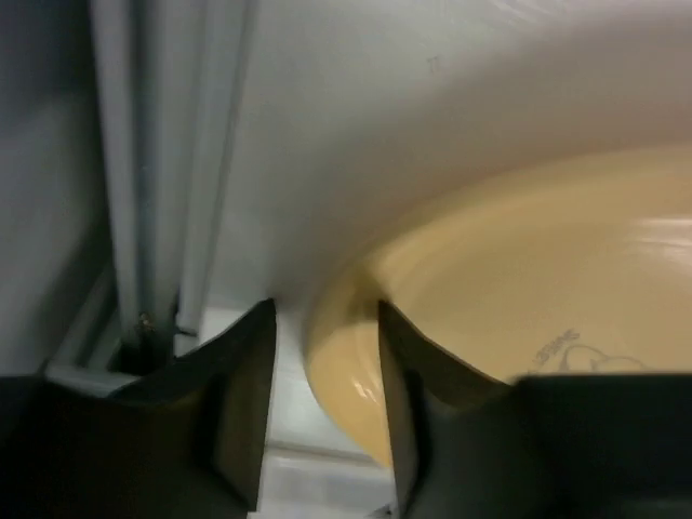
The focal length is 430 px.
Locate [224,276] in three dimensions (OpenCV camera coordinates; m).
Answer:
(-0.042, 0.005, 0.142)

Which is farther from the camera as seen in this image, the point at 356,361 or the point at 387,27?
the point at 356,361

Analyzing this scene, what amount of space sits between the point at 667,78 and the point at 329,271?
0.10 m

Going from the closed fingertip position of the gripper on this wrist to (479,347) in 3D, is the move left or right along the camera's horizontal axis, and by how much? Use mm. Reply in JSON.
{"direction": "right", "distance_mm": 53}

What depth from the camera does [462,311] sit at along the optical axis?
139 millimetres

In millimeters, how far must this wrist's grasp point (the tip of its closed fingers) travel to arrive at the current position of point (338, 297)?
15

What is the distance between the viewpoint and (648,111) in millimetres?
91

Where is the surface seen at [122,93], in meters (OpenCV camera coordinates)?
(-0.070, -0.051, 0.129)

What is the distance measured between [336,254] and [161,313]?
13.5cm

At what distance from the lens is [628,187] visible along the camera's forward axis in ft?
0.34

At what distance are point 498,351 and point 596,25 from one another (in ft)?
0.35

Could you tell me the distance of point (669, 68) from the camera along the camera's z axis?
86 mm

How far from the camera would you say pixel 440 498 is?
0.07 meters

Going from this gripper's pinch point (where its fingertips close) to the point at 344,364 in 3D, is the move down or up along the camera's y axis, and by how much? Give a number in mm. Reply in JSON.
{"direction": "down", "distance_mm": 21}

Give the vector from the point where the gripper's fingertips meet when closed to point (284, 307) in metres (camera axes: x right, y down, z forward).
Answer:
(-0.016, -0.002, 0.001)

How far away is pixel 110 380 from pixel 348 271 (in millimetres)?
196

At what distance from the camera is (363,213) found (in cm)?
11.7

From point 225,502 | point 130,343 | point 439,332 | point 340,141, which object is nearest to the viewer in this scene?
point 225,502

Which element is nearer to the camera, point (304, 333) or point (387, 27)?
point (387, 27)

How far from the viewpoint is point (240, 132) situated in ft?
0.33

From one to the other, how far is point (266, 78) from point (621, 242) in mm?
102

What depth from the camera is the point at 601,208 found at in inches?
4.25

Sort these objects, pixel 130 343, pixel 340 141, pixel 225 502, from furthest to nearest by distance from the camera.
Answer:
1. pixel 130 343
2. pixel 340 141
3. pixel 225 502

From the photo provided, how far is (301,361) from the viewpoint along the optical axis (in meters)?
0.18

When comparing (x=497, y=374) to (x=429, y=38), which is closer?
(x=429, y=38)

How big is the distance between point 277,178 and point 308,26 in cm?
3.9

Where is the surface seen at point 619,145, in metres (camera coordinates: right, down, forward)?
(0.062, -0.026, 0.097)
